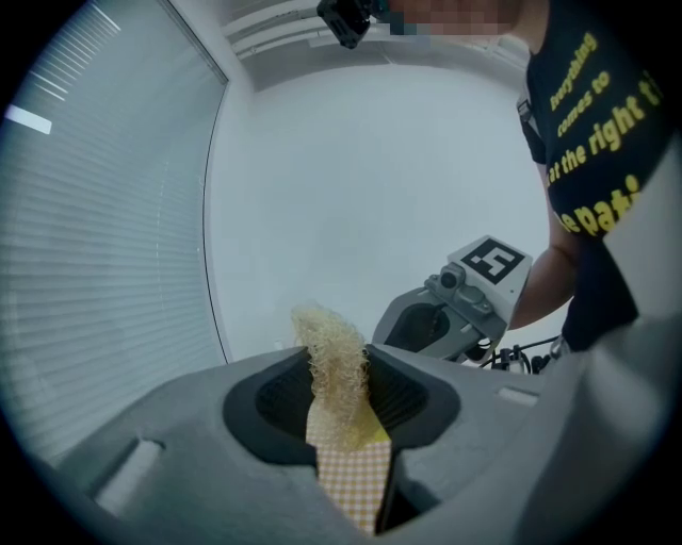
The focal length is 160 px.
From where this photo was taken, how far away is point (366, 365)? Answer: 4.1 in
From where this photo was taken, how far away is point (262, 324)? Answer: 25.0 in
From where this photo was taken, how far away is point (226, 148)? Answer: 20.5 in
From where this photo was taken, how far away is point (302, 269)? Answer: 25.3 in
